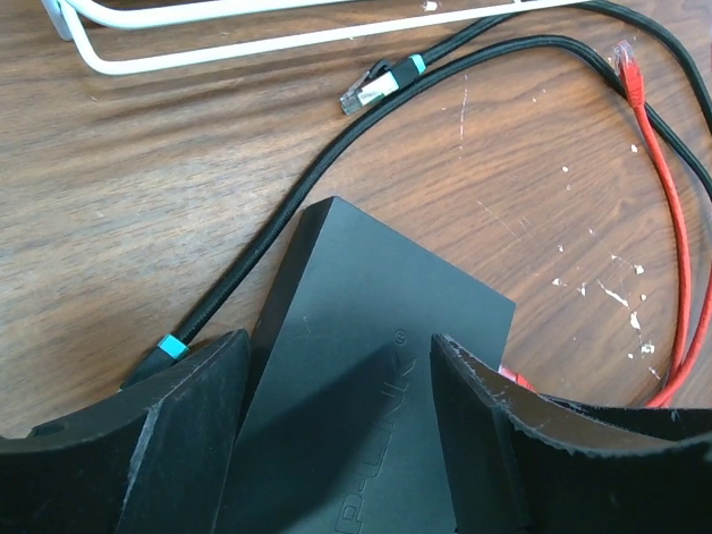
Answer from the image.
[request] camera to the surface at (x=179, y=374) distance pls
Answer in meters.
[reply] 0.103 meters
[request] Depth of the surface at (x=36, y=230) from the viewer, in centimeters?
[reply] 13.1 centimeters
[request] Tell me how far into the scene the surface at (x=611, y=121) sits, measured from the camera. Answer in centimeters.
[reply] 28.6 centimeters
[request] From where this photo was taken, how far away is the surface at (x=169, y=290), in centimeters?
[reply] 14.8 centimeters
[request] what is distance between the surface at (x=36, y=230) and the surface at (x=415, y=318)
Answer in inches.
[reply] 4.9 inches
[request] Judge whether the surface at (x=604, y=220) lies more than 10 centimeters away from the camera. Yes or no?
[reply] yes
